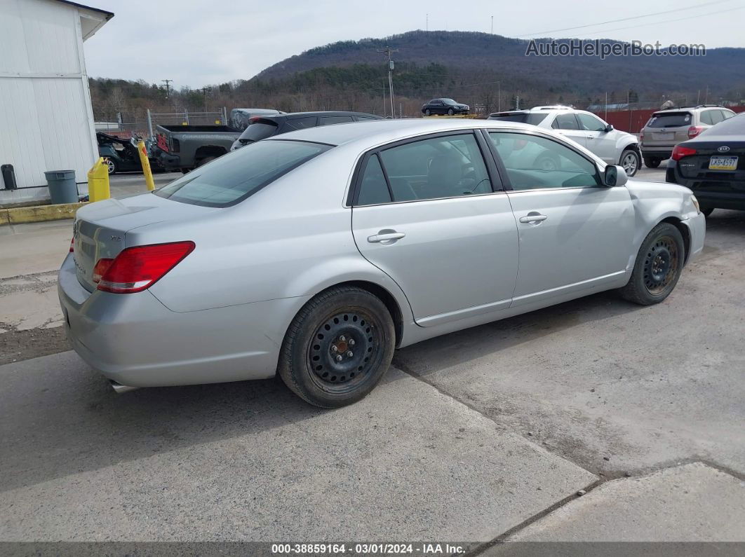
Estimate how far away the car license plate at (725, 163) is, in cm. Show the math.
Opposite edges: (709, 163), (737, 163)
Physical size ≈ 35.2 cm
Apparent size = 737 - 709 = 28 px
Focal length ≈ 600 px
Depth = focal length × physical size / apparent size = 600 × 35.2 / 28 = 754.3 cm
